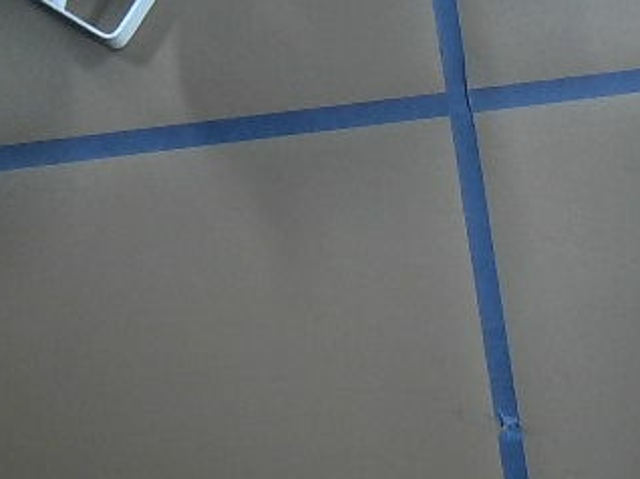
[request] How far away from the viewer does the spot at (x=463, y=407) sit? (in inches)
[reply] 14.5 inches
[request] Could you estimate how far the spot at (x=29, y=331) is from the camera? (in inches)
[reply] 14.6 inches
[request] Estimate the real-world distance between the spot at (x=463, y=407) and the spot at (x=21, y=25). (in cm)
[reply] 22.8 centimetres
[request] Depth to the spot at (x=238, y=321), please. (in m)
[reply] 0.371 metres
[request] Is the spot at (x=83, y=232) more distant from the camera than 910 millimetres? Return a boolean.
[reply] false
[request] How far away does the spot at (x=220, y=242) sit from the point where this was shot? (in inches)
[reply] 14.7 inches
